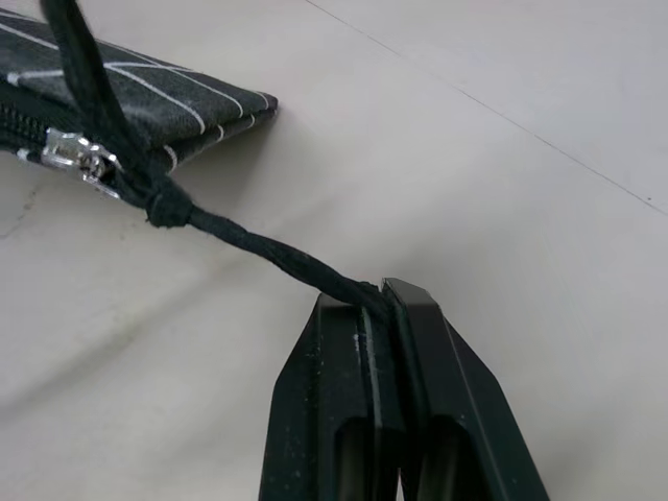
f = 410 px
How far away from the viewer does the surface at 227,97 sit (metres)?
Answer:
about 0.141 m
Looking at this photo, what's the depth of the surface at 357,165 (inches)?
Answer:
about 7.2 in
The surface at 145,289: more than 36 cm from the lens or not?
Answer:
no
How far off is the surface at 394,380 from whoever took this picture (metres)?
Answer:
about 0.062 m
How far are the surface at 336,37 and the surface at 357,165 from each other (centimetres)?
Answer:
about 8.4 cm
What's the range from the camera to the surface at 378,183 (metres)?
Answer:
about 0.179 m
